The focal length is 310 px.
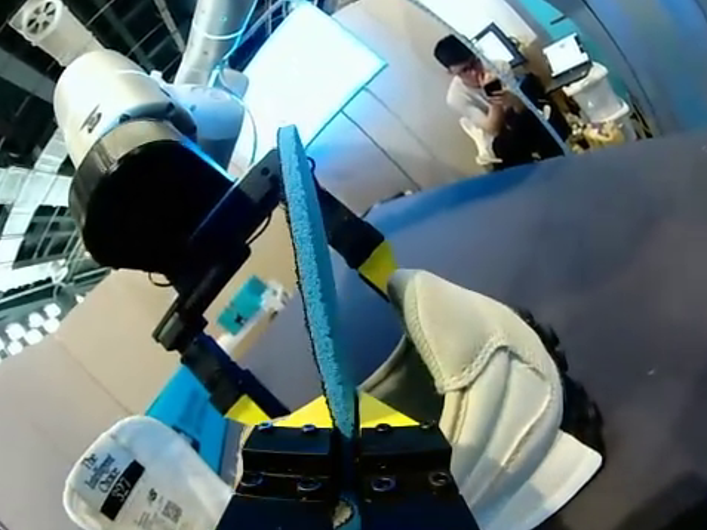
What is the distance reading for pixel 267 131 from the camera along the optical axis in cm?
181.8

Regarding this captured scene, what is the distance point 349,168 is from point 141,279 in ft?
6.478

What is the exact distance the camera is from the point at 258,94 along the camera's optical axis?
1676mm

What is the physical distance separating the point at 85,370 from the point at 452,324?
2.792 m

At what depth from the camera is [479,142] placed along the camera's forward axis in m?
1.736

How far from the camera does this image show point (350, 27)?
184.8cm

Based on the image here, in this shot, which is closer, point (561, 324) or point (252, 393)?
point (252, 393)

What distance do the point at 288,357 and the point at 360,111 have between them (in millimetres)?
1794

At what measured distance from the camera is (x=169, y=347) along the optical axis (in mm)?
153

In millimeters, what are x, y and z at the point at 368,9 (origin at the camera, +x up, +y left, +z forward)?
(2038, -129, 1881)

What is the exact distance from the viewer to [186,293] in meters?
0.158

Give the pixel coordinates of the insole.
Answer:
(317, 296)

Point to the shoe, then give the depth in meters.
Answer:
(498, 387), 0.094 meters

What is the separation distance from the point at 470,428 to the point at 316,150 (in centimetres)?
209.2

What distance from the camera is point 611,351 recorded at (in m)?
0.126

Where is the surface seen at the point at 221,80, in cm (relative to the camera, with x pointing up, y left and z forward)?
(37.6, 26.4, 51.4)

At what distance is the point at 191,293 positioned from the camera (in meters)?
0.158

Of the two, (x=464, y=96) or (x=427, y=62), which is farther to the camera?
(x=427, y=62)
